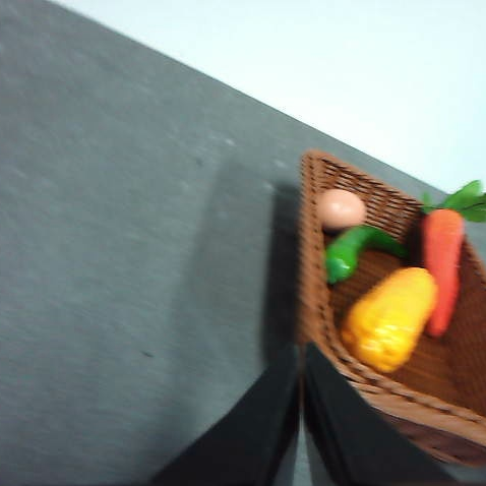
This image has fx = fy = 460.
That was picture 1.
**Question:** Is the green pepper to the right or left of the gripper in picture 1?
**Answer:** Right.

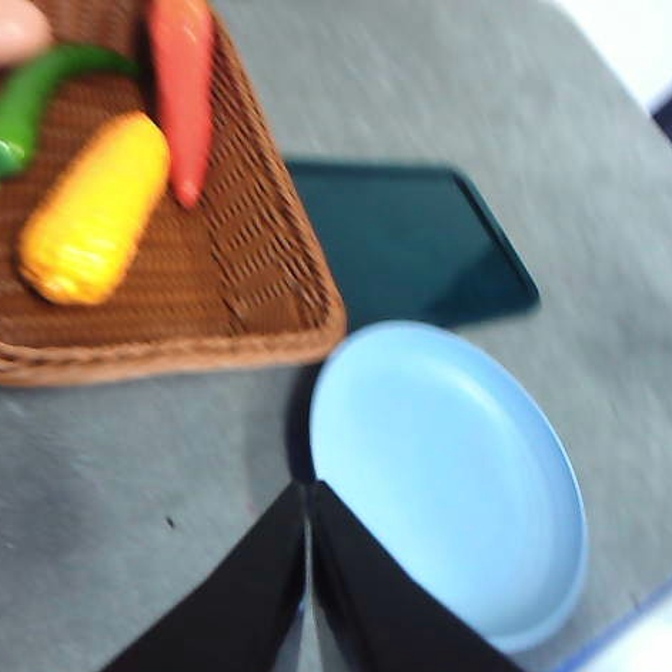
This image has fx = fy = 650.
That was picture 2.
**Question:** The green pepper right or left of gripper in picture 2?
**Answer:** Left.

